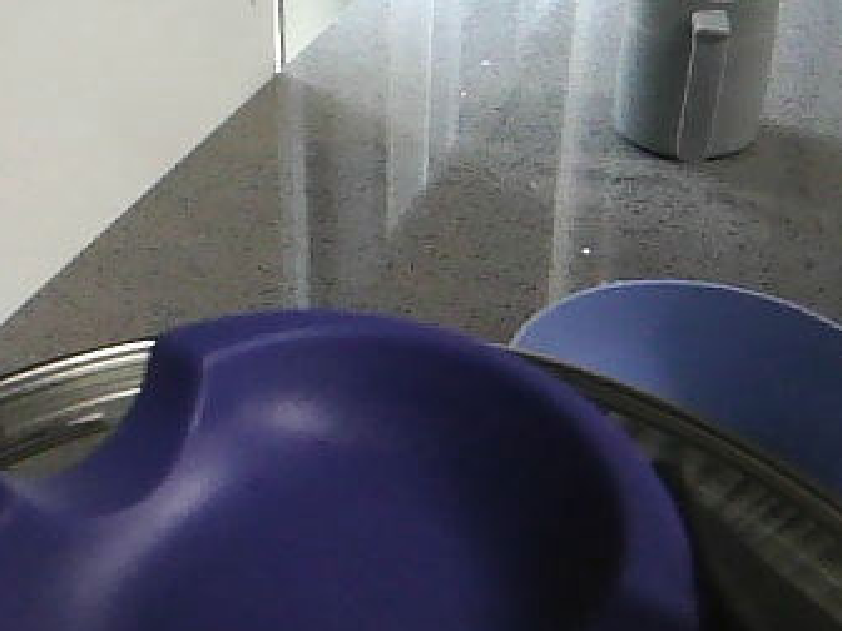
Prompt: The light blue bowl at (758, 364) - right of the hand or not?
A. Yes
B. No
Response: A. Yes

Prompt: How far must the end effector move forward until its tips are level with the light blue bowl?
A. 67.5 cm
B. 34.7 cm
Response: B. 34.7 cm

Prompt: Distance between end-effector fingertips and the blue saddle-shaped lid knob in cm?
Response: 2.0 cm

